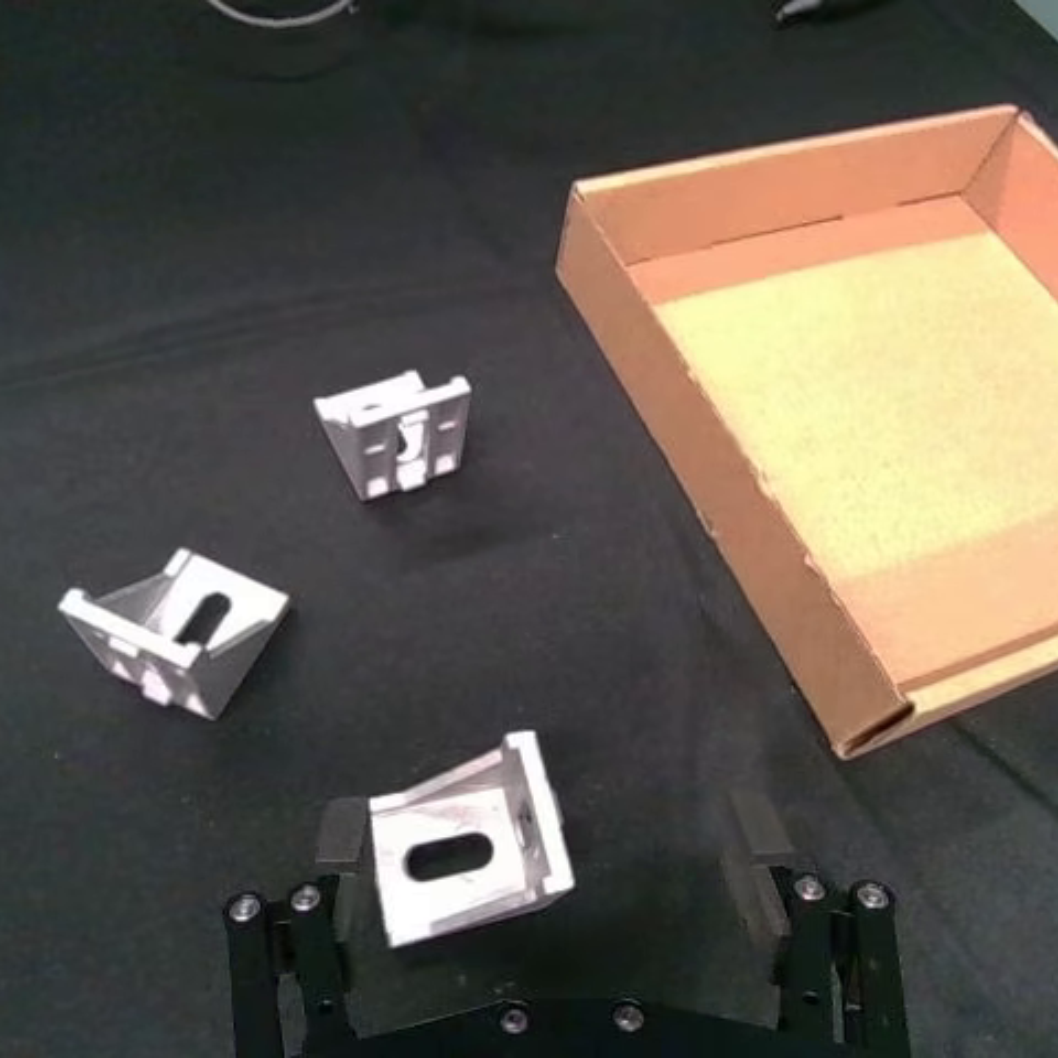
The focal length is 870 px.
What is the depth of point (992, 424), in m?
0.311
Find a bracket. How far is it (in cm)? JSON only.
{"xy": [159, 644], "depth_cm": 19.6}
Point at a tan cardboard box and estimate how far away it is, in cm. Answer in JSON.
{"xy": [898, 347], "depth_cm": 32.5}
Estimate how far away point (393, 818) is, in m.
0.211
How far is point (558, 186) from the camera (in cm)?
35.2
